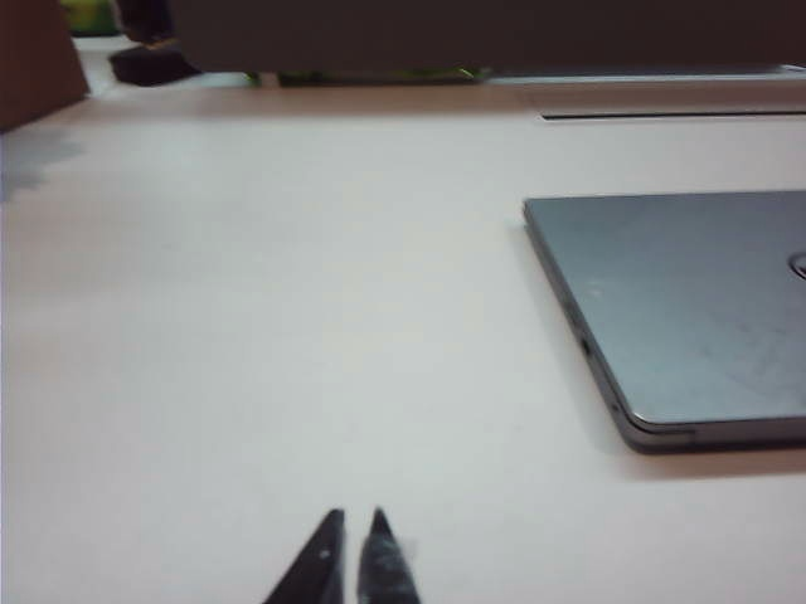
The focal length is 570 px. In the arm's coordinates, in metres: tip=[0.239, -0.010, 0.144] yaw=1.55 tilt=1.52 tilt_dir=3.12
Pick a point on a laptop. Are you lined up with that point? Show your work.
Laptop: pixel (680, 316)
Spot straight below the gripper: below the image
Offset right in the image ~ 0.152 m
Offset up in the image ~ 0.205 m
Image right, in the arm's axes = (cos(yaw), sin(yaw)) = (cos(1.55), sin(1.55)) = (0.021, 1.000)
Image up, in the arm's axes = (-sin(yaw), cos(yaw)) = (-1.000, 0.021)
Move = offset right * image right + offset up * image up = 0.152 * (0.021, 1.000) + 0.205 * (-1.000, 0.021) = (-0.202, 0.156) m
Goal = tip + move = (0.239, -0.010) + (-0.202, 0.156) = (0.037, 0.146) m
Length of the move = sqrt((-0.202)**2 + 0.156**2) = 0.255 m
Lined up (within 0.02 m)? 0.255 >= 0.02, so no
